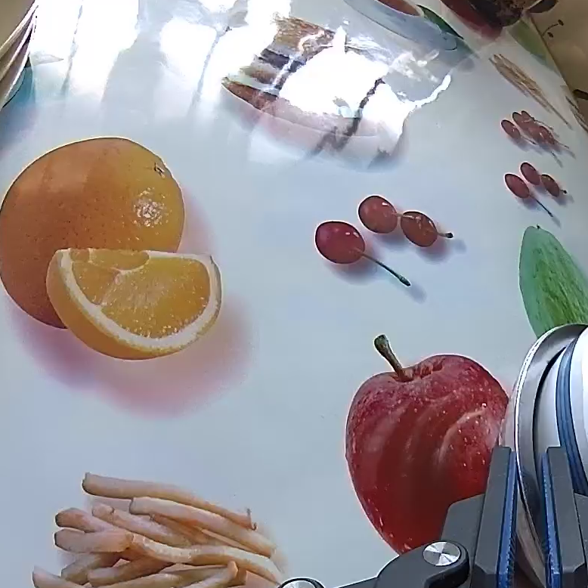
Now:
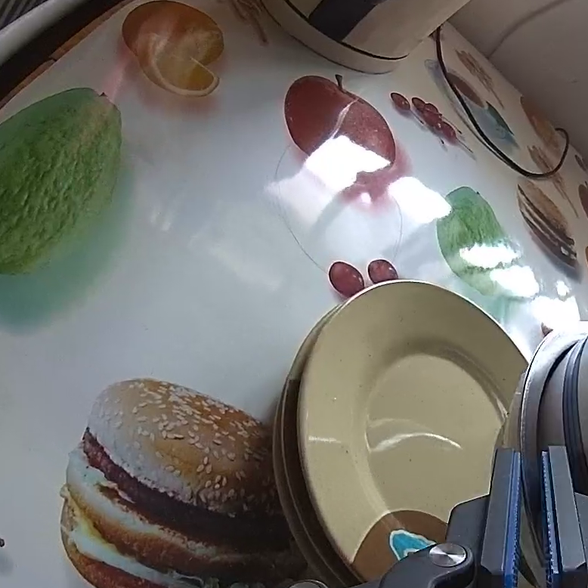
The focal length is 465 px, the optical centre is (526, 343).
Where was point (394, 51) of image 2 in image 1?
out of view
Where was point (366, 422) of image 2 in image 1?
out of view
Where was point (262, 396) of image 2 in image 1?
out of view
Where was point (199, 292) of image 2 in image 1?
out of view
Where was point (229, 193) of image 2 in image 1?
out of view
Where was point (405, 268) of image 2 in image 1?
out of view
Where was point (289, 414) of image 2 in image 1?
out of view
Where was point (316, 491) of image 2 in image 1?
out of view
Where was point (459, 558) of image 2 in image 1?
on the gripper
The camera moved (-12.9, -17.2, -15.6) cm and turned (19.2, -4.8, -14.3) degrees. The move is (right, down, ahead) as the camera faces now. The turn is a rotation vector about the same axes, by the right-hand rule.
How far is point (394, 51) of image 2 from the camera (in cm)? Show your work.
Match in image 1: out of view, so can't triangulate
Depth by eye ≈ 27.2 cm
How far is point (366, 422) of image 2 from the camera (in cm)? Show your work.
Match in image 1: out of view, so can't triangulate
Depth by eye ≈ 16.4 cm
